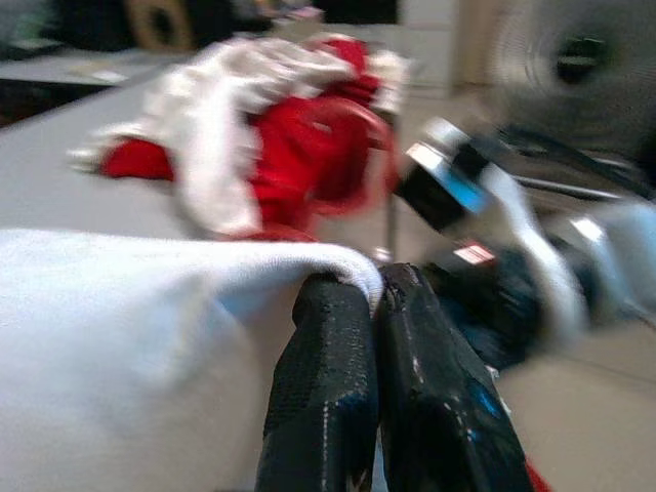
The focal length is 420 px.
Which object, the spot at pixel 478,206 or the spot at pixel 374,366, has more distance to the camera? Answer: spot at pixel 478,206
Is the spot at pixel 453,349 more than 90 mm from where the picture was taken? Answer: No
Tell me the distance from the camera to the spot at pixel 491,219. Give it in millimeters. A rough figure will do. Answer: 207
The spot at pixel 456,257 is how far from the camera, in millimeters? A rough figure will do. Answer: 187
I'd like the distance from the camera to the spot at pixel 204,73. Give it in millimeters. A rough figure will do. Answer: 580
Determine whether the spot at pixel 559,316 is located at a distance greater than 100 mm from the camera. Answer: Yes
